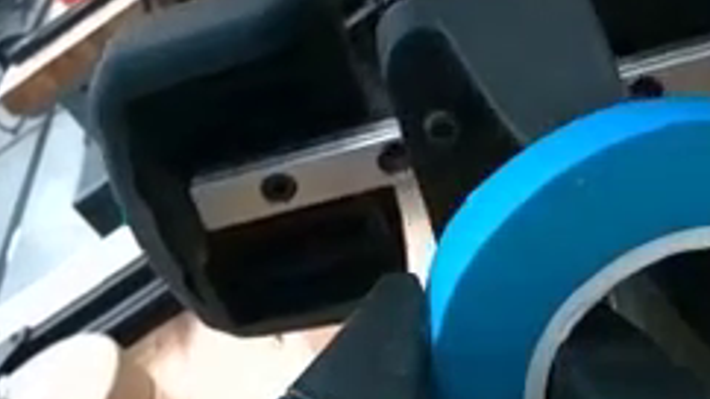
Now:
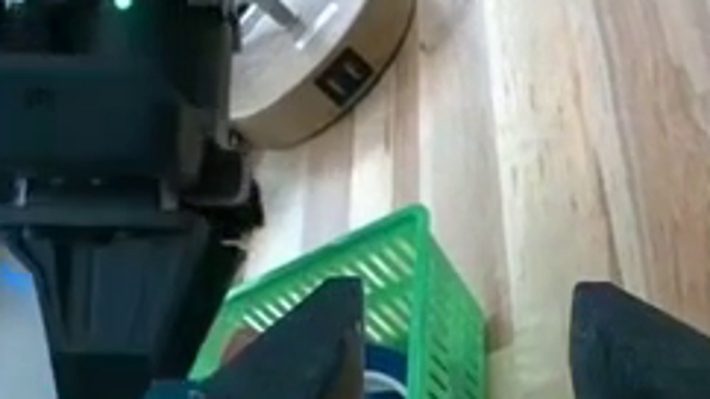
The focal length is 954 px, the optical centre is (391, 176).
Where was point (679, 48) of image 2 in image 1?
out of view
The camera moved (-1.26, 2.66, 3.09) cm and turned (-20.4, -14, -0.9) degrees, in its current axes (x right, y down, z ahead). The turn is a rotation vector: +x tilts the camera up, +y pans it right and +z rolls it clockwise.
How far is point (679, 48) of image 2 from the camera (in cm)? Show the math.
Match in image 1: out of view, so can't triangulate
Depth by eye ≈ 39.0 cm
